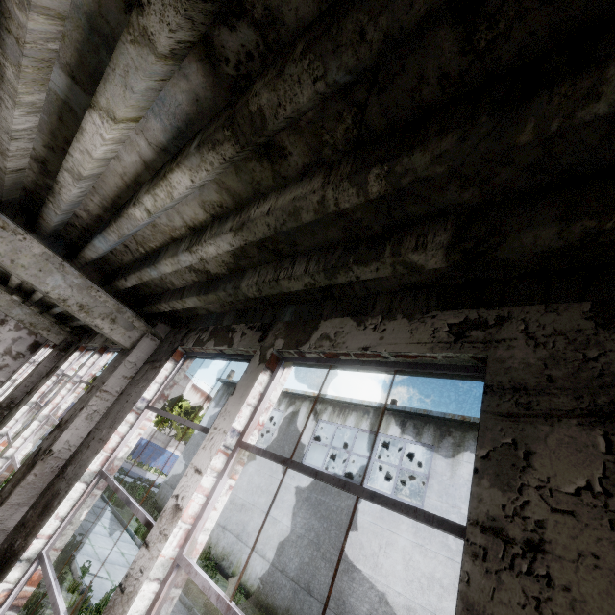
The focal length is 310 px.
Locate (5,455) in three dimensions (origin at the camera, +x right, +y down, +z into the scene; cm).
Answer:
(-541, 264, 550)

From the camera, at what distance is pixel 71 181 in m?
2.63

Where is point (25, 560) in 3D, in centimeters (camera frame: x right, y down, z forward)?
(-269, 242, 293)

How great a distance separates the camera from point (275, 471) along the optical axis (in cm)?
1430

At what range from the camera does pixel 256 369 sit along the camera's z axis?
2.75m

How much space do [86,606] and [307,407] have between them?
10706 millimetres

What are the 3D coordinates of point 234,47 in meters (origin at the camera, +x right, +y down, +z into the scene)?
(-0.34, -1.21, 1.43)

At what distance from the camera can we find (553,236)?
134cm

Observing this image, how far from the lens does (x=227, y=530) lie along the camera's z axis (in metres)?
13.7

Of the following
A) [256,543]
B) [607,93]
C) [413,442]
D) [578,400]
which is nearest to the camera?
[607,93]

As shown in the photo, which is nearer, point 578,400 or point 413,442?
point 578,400

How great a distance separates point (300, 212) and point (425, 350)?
1118mm

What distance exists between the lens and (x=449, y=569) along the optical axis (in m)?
8.69

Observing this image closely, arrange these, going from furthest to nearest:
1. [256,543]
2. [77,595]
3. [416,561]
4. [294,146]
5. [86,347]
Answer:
[256,543] > [416,561] > [86,347] > [77,595] > [294,146]

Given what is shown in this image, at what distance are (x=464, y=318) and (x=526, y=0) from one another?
1.38 metres

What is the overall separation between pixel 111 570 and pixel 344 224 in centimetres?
1130

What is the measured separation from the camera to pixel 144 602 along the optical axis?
1900mm

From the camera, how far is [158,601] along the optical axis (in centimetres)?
191

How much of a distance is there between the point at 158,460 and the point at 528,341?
4136 centimetres

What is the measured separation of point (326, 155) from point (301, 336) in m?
1.50

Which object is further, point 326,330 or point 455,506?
point 455,506

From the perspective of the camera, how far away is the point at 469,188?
4.89 ft

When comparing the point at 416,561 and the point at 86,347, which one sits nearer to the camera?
the point at 86,347
